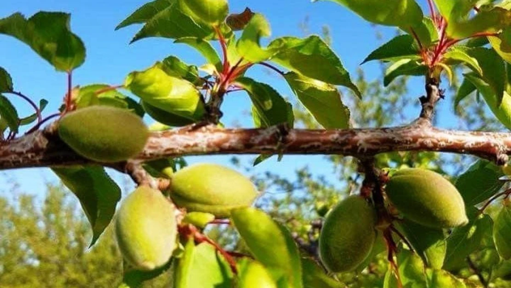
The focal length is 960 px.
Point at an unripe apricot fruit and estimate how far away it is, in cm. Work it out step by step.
Location: (103, 133)
Opposite edges: (57, 128), (147, 138)
Size in the image = √((147 - 57)² + (138 - 128)²) = 91 px
Real size ≈ 3.0 cm
Distance = focal length × real size / size in the image = 960 × 3.0 / 91 = 31.6 cm
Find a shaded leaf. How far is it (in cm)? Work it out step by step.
Location: (312, 61)
Opposite edges: (272, 41), (360, 94)
Size in the image = √((360 - 272)² + (94 - 41)²) = 103 px
Real size ≈ 3.9 cm
Distance = focal length × real size / size in the image = 960 × 3.9 / 103 = 36.3 cm
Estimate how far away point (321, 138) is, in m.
0.347
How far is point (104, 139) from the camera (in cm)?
31.8
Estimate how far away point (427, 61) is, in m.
0.411
